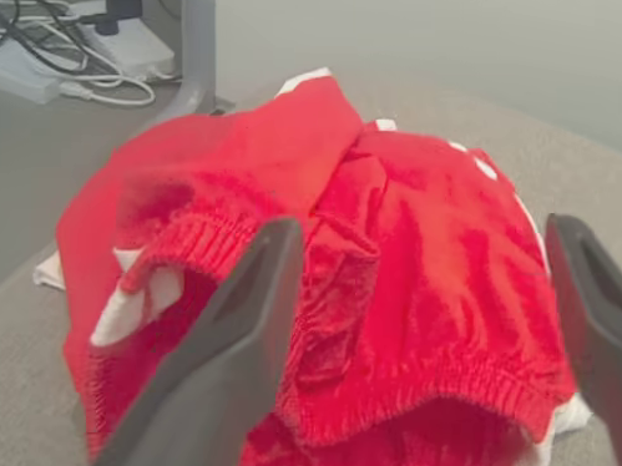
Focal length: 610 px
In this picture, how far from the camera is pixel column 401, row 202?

~215 mm

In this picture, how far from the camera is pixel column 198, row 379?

~76 mm

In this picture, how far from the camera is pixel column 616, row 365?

~71 mm

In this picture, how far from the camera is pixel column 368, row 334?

~203 mm

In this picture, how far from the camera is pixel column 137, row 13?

~1200 mm

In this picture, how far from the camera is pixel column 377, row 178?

~218 mm

